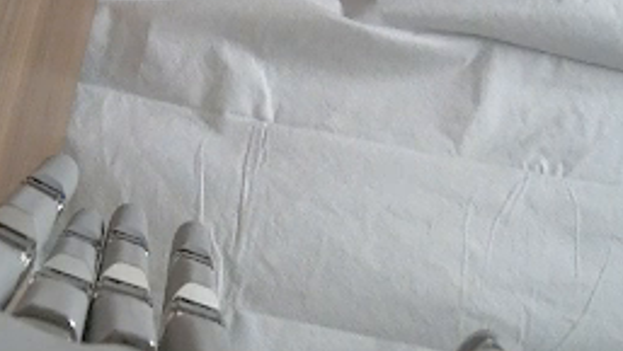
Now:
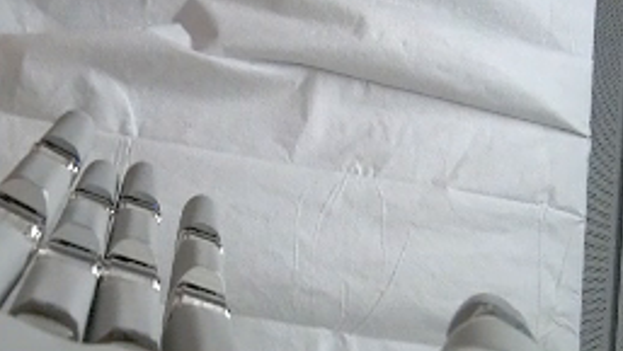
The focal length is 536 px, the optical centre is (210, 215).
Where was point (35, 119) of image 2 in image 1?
[158, 100]
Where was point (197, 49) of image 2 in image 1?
[350, 17]
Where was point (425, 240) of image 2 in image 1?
out of view
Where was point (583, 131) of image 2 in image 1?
out of view
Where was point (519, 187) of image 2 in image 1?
out of view
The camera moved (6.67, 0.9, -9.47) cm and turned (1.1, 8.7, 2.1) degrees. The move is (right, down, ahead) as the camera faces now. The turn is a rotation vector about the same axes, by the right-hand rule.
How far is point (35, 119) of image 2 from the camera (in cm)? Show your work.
Match in image 1: (158, 100)
Lens distortion: small, but non-square pixels can throw off triangulation
Depth ≈ 62.7 cm
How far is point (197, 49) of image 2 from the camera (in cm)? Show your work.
Match in image 1: (350, 17)
Lens distortion: small, but non-square pixels can throw off triangulation
Depth ≈ 66.4 cm
